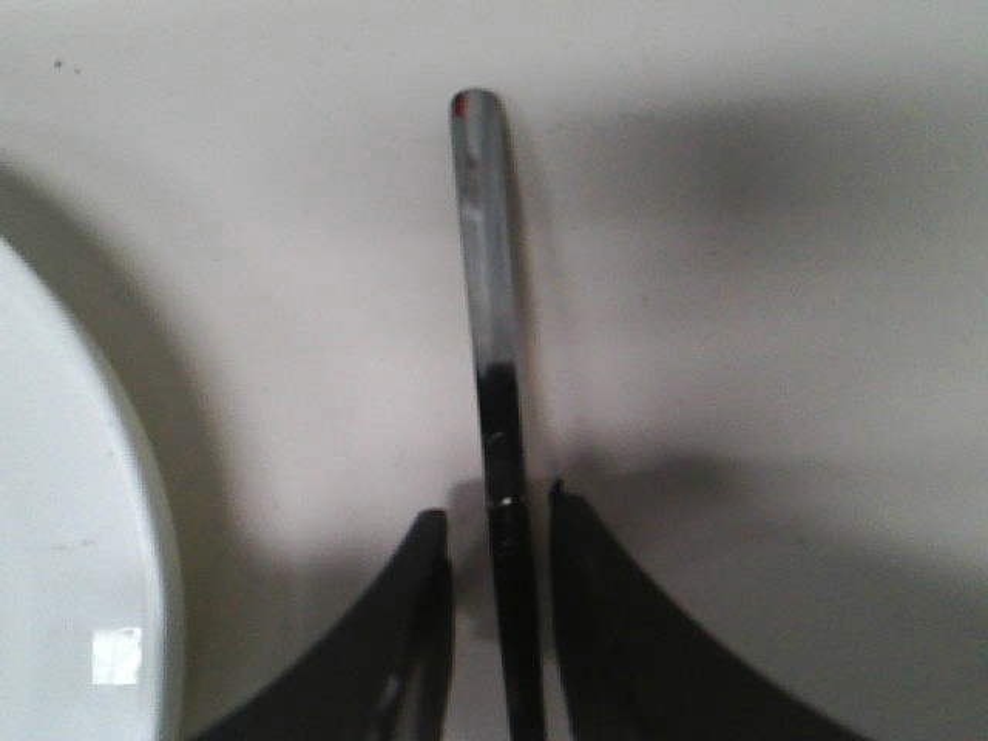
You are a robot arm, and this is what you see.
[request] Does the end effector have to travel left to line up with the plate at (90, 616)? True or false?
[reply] true
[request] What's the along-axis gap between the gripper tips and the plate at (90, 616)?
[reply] 9 mm
